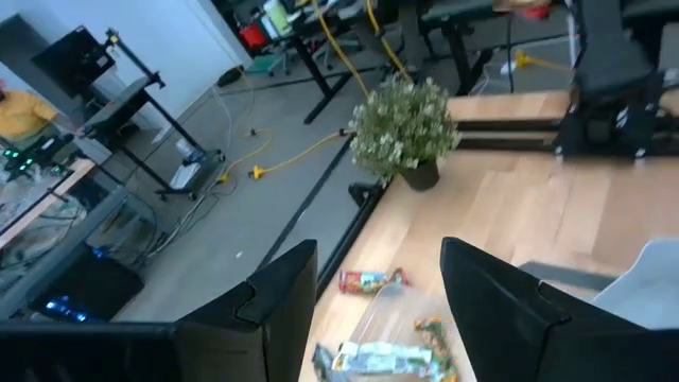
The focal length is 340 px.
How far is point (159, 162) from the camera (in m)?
4.031
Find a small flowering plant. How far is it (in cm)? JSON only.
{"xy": [404, 125], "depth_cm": 56.9}
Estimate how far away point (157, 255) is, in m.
2.873
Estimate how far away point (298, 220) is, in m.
2.282
